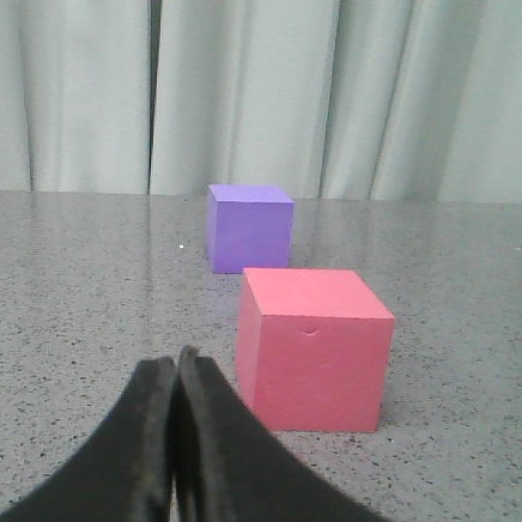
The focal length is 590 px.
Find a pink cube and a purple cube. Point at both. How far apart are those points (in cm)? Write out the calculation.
Pink cube: pixel (315, 329), depth: about 25.8 cm
Purple cube: pixel (249, 216), depth: about 45.5 cm
Gap across the image: about 6.5 cm
Depth gap = 45.5 - 25.8 = 19.7 cm
Total distance = sqrt(gap across the image^2 + depth gap^2) = sqrt(6.5^2 + 19.7^2) = 20.7 cm
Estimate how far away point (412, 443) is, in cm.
27.1
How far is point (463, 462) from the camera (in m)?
0.26
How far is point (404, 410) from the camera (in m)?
0.30
